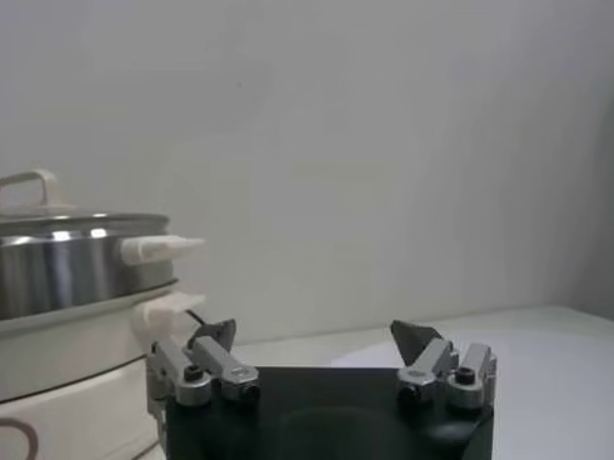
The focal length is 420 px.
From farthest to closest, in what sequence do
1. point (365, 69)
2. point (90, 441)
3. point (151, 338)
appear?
point (365, 69) > point (151, 338) > point (90, 441)

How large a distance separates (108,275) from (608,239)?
2.675ft

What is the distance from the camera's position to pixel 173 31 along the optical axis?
0.709m

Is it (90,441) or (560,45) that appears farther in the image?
(560,45)

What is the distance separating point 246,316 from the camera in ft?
2.291

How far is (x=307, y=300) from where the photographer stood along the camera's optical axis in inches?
27.83

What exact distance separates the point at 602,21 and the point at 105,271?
893 mm

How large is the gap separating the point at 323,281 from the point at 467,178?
1.011 ft

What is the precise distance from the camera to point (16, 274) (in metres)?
0.289

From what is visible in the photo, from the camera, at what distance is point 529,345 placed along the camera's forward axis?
1.672 feet

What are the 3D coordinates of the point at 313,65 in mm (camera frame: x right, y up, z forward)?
(10, 280, 710)

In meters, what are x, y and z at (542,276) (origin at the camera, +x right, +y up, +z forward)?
(0.415, -0.083, 0.738)

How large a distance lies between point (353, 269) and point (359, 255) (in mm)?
26

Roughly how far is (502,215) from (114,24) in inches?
29.51

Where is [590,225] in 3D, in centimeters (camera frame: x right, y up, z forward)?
(50.5, 0.8, 74.6)

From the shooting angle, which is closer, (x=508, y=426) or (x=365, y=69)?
(x=508, y=426)

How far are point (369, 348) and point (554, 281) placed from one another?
387 millimetres

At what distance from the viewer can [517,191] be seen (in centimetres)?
73.4

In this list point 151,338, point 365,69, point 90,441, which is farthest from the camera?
point 365,69

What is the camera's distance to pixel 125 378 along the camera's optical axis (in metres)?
0.336

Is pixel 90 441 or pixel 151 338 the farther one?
pixel 151 338

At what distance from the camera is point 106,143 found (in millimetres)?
705

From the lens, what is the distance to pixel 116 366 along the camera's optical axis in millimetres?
335
